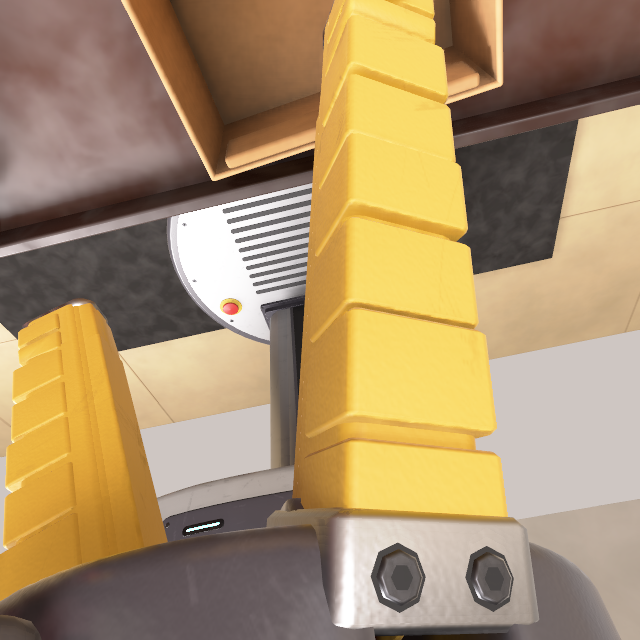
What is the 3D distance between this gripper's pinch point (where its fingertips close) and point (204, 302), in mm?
841

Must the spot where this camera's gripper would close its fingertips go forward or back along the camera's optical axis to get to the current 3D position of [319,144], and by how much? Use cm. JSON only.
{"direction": "back", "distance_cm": 6.2}

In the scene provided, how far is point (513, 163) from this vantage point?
3.467ft

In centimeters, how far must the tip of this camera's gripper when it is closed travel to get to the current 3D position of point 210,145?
11.4

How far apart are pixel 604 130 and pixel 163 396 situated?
1.504m

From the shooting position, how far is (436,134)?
0.212ft

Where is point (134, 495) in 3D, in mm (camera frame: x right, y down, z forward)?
(-36, 34, 87)

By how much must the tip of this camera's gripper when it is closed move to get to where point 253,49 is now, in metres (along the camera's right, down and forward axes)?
(-0.023, -0.126, 0.096)

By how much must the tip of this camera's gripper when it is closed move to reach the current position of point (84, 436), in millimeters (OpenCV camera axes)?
(-39, 42, -42)

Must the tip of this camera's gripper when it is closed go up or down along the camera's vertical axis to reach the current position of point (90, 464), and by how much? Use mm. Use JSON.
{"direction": "down", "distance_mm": 46}

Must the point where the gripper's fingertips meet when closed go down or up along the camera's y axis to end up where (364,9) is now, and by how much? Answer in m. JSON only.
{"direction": "up", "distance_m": 0.034}

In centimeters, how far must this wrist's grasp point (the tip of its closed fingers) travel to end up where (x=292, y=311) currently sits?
80.3

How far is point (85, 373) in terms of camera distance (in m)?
0.113

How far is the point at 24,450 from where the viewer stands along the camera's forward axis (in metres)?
0.097

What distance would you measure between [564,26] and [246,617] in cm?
31.3

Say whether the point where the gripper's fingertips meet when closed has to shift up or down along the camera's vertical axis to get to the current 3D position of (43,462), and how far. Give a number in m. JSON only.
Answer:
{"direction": "down", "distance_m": 0.047}

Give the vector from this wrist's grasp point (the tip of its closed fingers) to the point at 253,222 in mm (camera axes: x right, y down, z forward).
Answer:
(-111, -164, 686)

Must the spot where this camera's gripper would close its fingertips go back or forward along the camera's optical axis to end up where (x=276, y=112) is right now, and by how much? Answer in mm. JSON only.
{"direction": "forward", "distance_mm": 110}

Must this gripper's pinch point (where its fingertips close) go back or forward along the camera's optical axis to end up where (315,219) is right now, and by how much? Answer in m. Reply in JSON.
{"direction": "back", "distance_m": 0.069}
